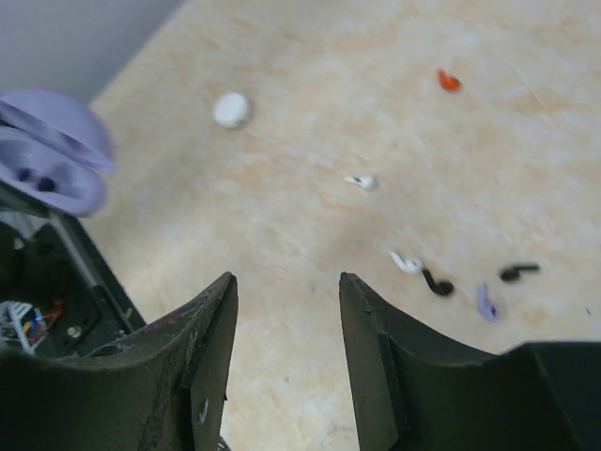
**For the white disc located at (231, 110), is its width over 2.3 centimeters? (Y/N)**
Y

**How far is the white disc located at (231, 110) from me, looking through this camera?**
Approx. 46.9 centimeters

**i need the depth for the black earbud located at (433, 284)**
Approx. 33.1 centimeters

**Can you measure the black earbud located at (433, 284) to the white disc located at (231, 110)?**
Approx. 32.1 centimeters

